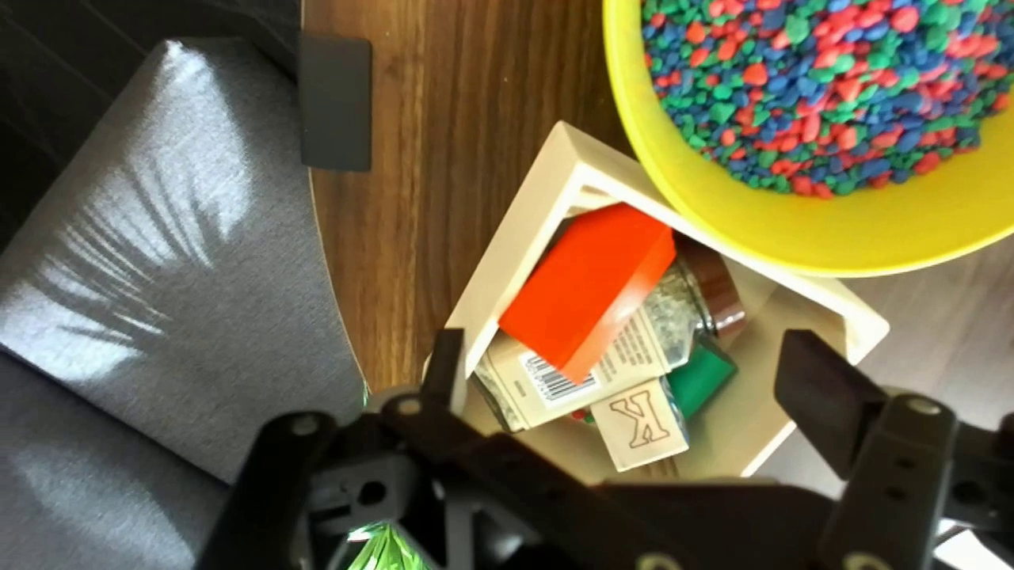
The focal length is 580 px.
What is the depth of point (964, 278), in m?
0.270
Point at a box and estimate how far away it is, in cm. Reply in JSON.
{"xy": [524, 225], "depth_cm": 21.3}
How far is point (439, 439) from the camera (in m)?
0.103
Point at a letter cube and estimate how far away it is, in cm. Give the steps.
Location: (640, 427)
Opposite edges: (604, 442), (680, 410)
Apparent span = sqrt((680 - 604)**2 + (442 - 410)**2) = 82 px
True span ~ 3.3 cm
Depth = focal length * true span / apparent span = 580 * 3.3 / 82 = 23.3 cm
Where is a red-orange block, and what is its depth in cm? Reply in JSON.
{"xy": [589, 285], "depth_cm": 19.1}
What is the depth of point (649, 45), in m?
0.189
